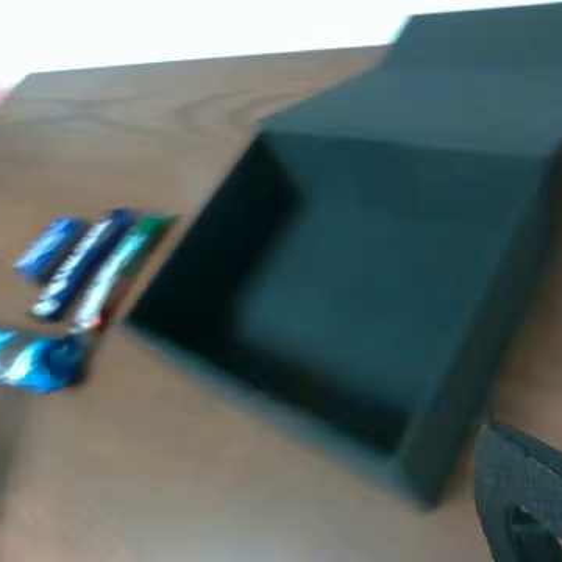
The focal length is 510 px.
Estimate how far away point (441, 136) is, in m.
0.31
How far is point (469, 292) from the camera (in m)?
0.31
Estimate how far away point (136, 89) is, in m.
0.69
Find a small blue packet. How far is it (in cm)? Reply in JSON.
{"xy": [32, 361], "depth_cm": 40.5}
